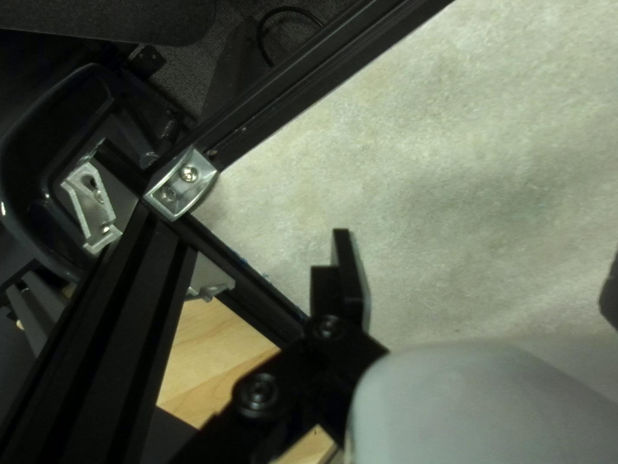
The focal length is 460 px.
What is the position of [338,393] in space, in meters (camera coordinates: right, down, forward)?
(0.007, 0.038, 0.107)

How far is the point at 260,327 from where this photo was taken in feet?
0.89

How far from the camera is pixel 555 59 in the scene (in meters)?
0.20

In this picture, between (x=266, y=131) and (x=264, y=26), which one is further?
(x=264, y=26)

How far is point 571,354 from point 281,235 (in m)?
0.19

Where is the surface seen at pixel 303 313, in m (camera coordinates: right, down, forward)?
(-0.004, 0.052, 0.293)

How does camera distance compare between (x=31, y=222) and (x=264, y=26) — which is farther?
(x=264, y=26)

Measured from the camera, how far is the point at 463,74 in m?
0.20

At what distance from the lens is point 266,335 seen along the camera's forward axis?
0.903 ft

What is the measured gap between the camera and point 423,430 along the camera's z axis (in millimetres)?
68

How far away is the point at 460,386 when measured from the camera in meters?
0.07

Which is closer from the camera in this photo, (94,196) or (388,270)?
(94,196)

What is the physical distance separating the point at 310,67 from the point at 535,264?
0.18m

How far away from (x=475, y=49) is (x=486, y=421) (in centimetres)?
17.4

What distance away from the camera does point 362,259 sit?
0.884 feet

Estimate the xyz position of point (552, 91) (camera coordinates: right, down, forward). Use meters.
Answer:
(0.110, -0.064, 0.212)

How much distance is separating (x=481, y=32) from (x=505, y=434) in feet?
0.58

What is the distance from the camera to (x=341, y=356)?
0.10 metres

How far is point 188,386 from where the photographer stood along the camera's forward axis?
0.34m

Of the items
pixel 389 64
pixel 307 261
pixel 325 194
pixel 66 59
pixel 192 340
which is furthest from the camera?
pixel 66 59

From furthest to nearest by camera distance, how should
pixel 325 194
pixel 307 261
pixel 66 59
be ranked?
1. pixel 66 59
2. pixel 307 261
3. pixel 325 194

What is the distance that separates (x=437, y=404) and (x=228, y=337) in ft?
0.83

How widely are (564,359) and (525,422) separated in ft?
0.06
